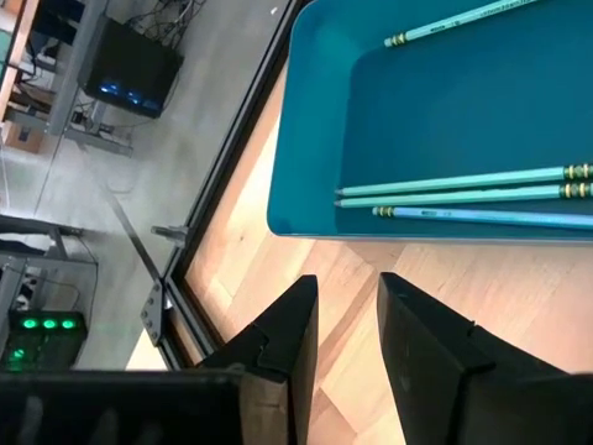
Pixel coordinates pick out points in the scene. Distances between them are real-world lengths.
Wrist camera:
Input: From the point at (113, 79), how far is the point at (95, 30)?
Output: 11.6 in
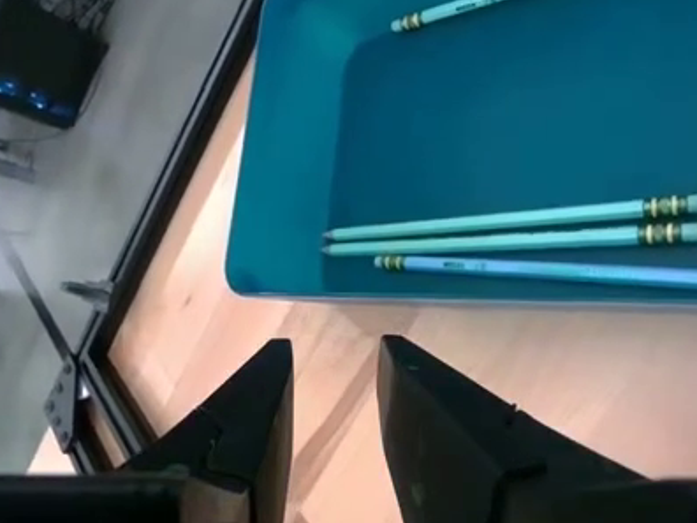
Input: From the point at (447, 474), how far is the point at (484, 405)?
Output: 0.4 in
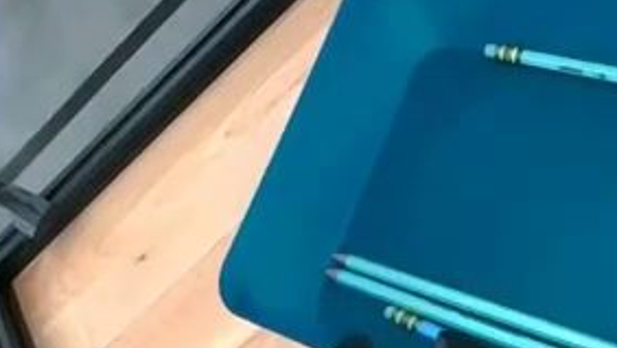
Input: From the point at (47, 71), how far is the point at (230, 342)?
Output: 75.5 in
